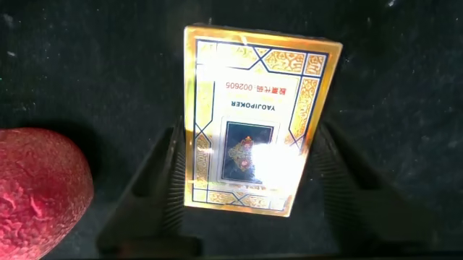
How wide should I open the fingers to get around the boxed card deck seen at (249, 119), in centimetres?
Approx. 6.2 cm
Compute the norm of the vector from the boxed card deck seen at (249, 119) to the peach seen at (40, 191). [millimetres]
Approx. 98 mm
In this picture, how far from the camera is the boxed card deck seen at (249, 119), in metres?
Approx. 0.107 m
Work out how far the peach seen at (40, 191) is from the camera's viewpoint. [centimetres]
Approx. 10.1 cm
